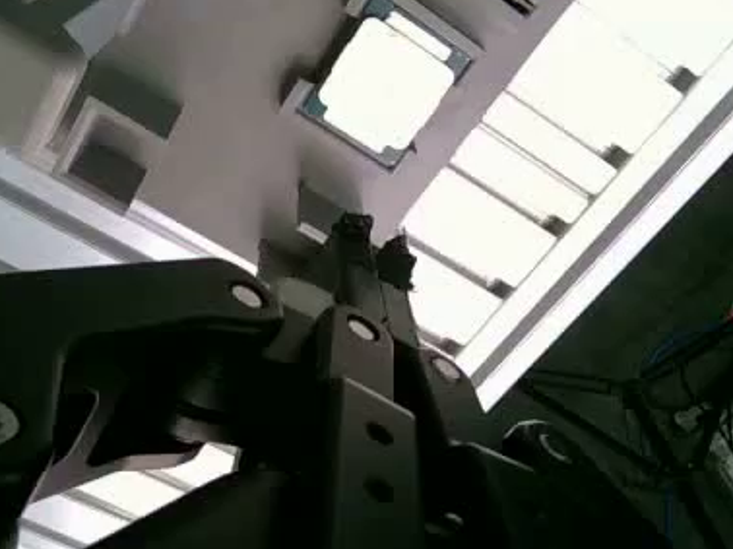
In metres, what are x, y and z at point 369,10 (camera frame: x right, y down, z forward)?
(0.001, -0.100, 0.300)

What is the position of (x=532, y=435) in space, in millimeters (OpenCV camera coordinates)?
(26, 25, 121)

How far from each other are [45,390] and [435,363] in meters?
0.07

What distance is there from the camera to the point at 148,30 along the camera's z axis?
30.8 cm

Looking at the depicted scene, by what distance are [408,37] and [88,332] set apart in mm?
242

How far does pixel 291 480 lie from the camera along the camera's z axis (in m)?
0.09

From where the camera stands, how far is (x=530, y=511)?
3.62 inches

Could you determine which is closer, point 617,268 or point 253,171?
point 253,171

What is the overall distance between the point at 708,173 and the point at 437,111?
128mm

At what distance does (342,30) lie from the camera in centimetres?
31.3

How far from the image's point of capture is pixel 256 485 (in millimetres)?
84

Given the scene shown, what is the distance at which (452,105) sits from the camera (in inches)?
13.05

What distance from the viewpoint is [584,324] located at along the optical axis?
4.578 feet

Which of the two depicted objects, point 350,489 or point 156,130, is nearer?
point 350,489

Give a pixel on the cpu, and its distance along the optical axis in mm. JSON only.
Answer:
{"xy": [382, 78], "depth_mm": 309}

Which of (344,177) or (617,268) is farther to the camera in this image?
(617,268)

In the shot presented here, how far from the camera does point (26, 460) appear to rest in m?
0.07

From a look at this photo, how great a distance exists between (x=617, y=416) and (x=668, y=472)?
0.26 m
